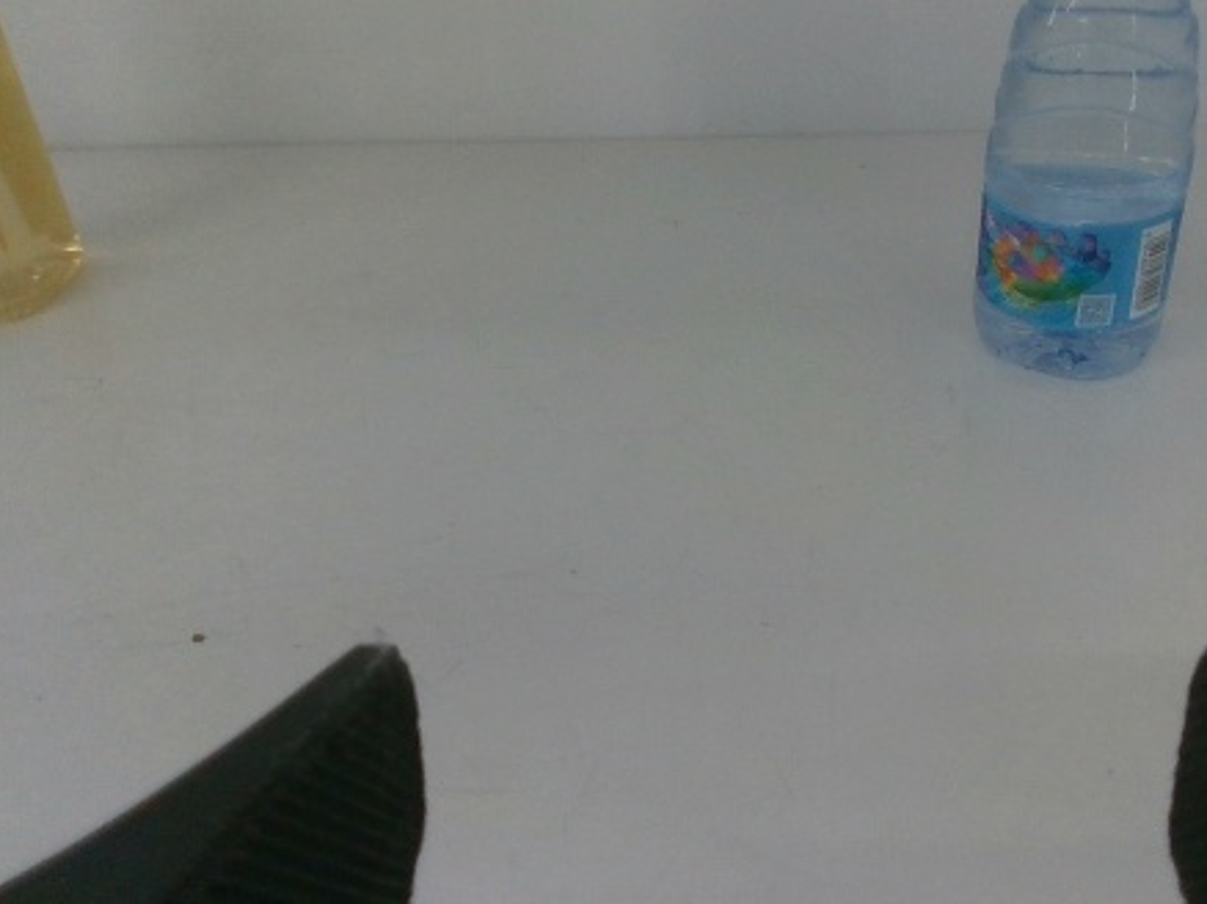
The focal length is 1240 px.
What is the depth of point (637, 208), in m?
0.557
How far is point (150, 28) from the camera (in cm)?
59.9
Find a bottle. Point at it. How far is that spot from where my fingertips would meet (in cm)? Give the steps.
Where the fingertips would meet: pixel (802, 738), depth ≈ 11.9 cm
Bottle: pixel (1098, 95), depth ≈ 38.4 cm
Forward = object depth − fingertip depth = 38.4 − 11.9 = 26.5 cm
Right of the fingertips ≈ 10.5 cm
Down from the fingertips ≈ -12.7 cm
Straight-line distance = √(forward² + right² + down²) = √(26.5² + 10.5² + (-12.7)²) = 31.2 cm
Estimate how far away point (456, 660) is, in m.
0.337
